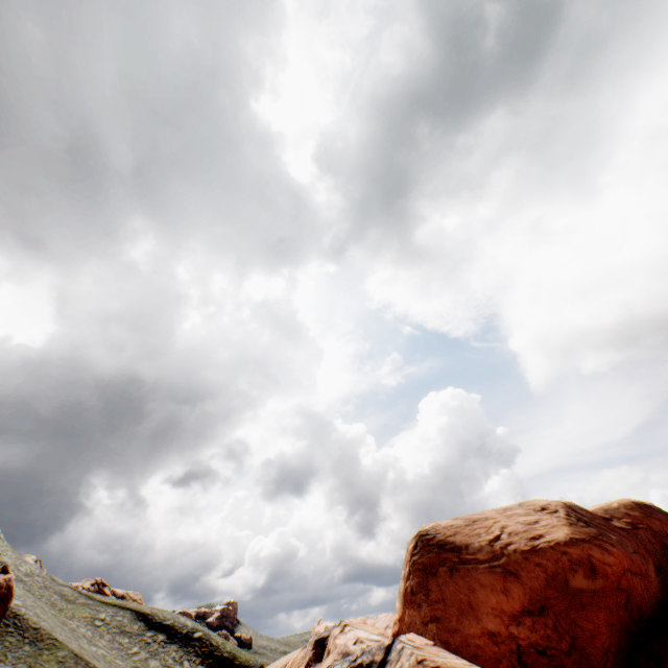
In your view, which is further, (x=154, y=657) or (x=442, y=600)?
(x=154, y=657)

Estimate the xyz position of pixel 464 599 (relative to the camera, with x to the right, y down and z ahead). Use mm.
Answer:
(5742, 11644, 14641)

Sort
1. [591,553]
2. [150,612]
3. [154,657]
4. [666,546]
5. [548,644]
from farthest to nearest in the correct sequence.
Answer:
1. [150,612]
2. [154,657]
3. [666,546]
4. [591,553]
5. [548,644]

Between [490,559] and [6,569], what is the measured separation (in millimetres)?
39278

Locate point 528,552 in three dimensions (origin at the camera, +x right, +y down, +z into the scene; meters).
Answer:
(8.79, 9.87, 15.08)

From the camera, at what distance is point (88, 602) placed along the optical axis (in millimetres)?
45125

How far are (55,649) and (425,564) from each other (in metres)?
30.1

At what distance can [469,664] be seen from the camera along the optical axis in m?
12.8

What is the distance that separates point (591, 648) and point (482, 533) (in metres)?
5.16

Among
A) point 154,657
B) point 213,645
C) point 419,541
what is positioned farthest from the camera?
point 213,645

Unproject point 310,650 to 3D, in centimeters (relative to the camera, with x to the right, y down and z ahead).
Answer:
(-176, 2376, 2505)

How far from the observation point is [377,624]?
29.9 meters

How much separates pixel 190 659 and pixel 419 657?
1791 inches

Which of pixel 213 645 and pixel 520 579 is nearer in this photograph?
pixel 520 579

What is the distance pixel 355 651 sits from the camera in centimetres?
1568

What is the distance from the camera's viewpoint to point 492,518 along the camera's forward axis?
18688 millimetres

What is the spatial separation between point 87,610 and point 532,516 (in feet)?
180

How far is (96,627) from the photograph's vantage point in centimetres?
4025

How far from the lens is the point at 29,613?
30172mm

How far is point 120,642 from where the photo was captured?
39.8 metres

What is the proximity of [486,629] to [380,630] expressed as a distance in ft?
49.8

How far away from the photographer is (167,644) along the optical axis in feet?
140

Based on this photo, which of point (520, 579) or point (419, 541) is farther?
point (419, 541)
